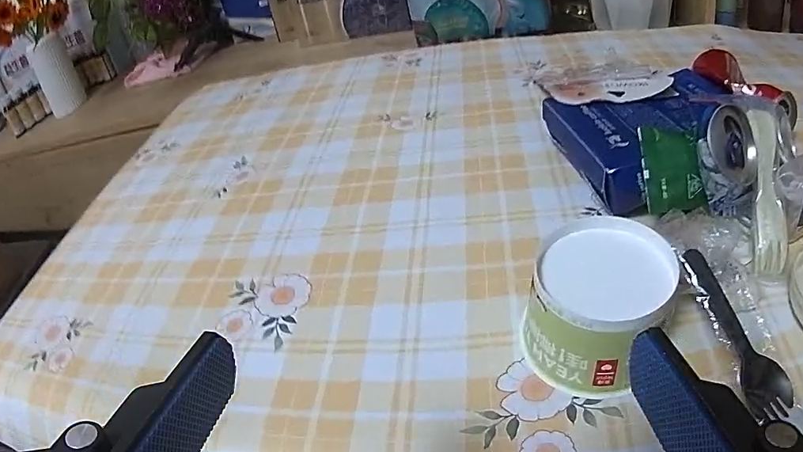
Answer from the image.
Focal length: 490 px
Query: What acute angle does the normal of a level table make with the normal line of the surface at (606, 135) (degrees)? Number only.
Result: 6
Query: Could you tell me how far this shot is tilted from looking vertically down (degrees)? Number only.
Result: 51
